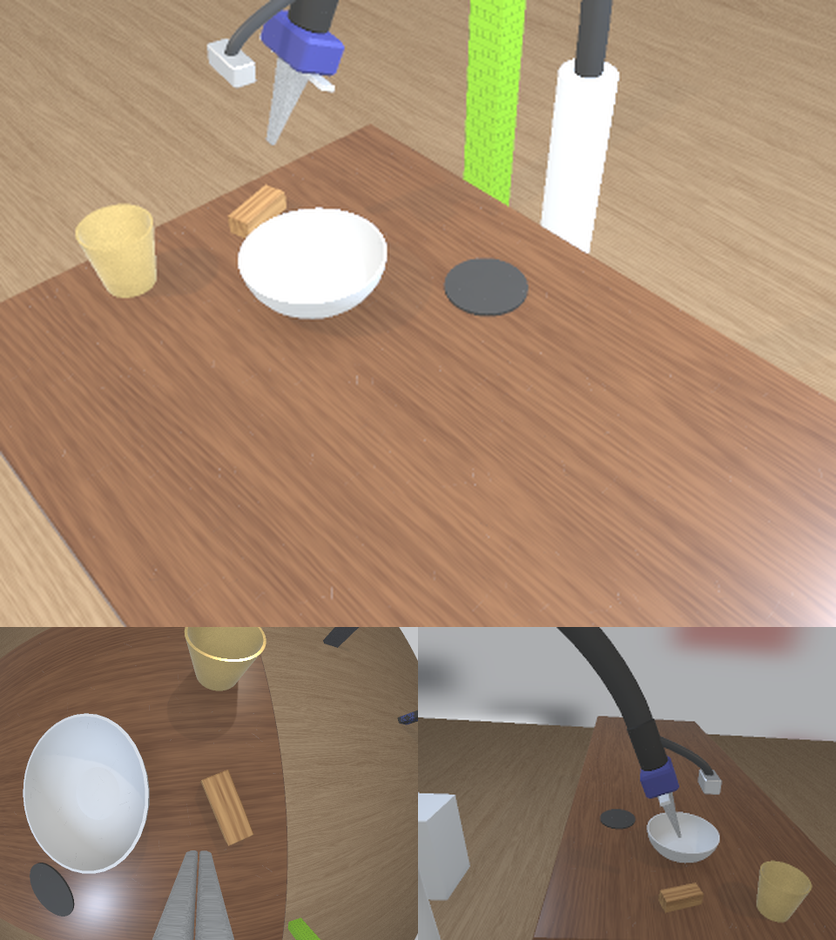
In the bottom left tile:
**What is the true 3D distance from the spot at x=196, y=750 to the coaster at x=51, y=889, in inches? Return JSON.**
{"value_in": 12.0}

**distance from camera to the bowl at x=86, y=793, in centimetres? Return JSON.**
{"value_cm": 20.5}

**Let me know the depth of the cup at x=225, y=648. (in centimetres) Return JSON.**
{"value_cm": 20.6}

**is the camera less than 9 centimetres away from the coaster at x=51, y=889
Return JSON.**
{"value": false}

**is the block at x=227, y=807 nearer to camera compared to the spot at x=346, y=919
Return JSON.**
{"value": true}

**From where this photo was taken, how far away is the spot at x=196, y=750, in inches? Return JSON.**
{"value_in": 8.7}

